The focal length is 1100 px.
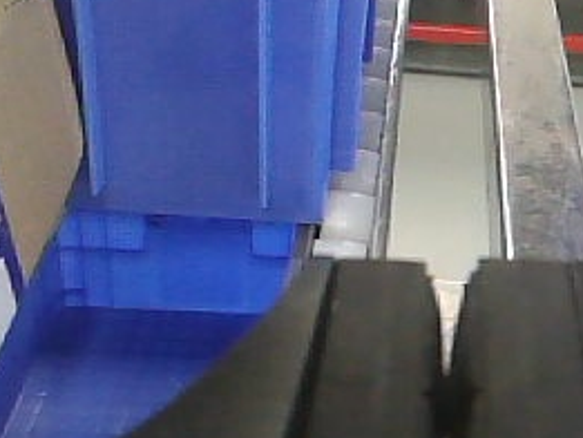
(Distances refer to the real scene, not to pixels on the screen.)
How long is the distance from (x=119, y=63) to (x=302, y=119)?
68 mm

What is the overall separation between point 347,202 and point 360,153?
0.91 inches

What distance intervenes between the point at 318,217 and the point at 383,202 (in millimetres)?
66

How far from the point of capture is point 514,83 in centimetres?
54.8

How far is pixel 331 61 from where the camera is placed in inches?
15.05

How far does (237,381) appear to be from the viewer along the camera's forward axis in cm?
9.4

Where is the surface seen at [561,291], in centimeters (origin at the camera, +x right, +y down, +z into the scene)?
(2.6, 0.7, 10.6)

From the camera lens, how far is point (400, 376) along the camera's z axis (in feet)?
0.325

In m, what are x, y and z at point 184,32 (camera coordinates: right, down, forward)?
(-0.036, -0.063, 0.377)

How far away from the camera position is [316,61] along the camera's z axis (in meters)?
0.378

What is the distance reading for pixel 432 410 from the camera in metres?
0.096

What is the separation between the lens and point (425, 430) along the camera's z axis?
92 millimetres

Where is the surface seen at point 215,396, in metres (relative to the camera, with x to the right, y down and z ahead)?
(-0.006, 0.014, 0.091)

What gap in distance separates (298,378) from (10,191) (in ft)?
0.886

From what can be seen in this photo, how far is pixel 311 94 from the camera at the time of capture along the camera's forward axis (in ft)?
1.287

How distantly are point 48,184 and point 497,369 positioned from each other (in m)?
0.289

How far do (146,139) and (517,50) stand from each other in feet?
0.803

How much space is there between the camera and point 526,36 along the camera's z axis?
23.64 inches
